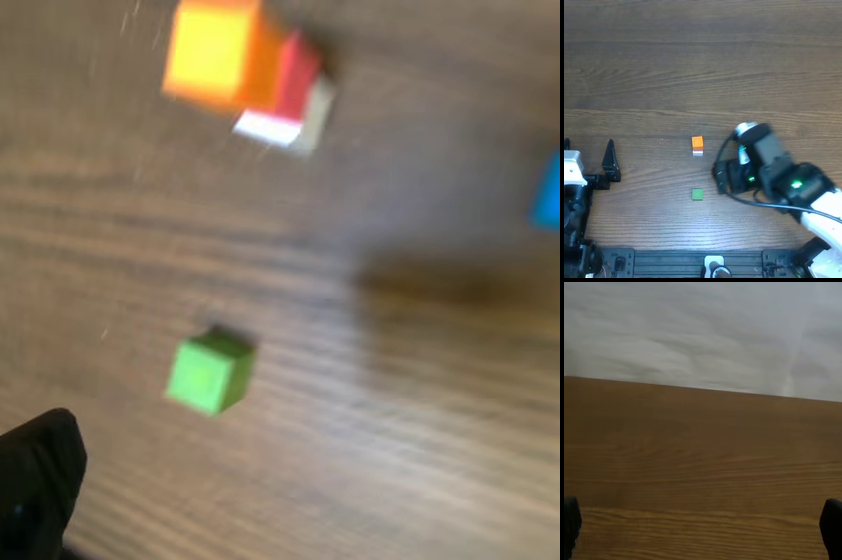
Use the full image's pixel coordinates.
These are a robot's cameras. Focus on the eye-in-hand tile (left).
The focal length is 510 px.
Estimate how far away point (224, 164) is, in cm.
25.1
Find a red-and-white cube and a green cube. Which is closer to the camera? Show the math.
Red-and-white cube: at (292, 95), depth ≈ 20.3 cm
Green cube: at (210, 373), depth ≈ 23.3 cm
Depths: 20.3 < 23.3
Answer: red-and-white cube
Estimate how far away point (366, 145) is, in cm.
22.9
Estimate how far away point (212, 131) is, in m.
0.252
